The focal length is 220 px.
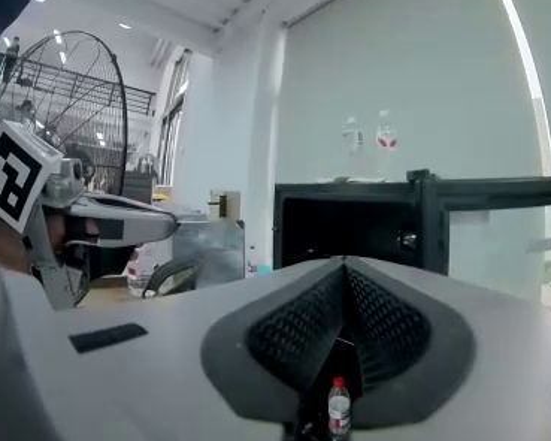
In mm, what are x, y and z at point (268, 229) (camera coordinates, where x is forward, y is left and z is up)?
(1903, 61, -73)

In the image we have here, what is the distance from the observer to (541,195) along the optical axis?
17.0 cm

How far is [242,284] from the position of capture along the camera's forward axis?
0.341 feet

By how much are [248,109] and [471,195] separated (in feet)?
6.156

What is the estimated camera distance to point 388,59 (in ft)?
3.057

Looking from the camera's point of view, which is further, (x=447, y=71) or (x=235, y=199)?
(x=235, y=199)

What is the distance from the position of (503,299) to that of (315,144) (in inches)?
59.52

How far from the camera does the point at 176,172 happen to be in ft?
11.394

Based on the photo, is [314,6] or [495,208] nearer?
[495,208]

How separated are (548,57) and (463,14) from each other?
0.508m

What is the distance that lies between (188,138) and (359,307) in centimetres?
341.5

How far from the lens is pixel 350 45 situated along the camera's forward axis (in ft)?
3.726

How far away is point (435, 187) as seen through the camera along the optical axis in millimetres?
239

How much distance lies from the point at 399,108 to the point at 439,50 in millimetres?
391

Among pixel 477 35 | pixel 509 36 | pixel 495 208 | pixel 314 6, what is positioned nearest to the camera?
pixel 495 208

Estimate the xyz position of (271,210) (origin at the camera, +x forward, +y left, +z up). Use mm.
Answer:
(1901, 38, 83)

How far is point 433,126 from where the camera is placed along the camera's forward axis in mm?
812

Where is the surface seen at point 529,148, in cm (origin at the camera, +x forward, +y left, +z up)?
(49.2, -98.8, 21.3)

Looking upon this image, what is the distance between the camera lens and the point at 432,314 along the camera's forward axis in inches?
2.55

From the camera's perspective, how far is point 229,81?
2.132 metres

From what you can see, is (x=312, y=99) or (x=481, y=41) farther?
(x=312, y=99)

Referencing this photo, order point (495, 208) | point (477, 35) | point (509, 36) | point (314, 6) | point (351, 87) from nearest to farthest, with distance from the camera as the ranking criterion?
point (495, 208), point (509, 36), point (477, 35), point (351, 87), point (314, 6)

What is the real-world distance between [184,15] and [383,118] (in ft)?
9.657
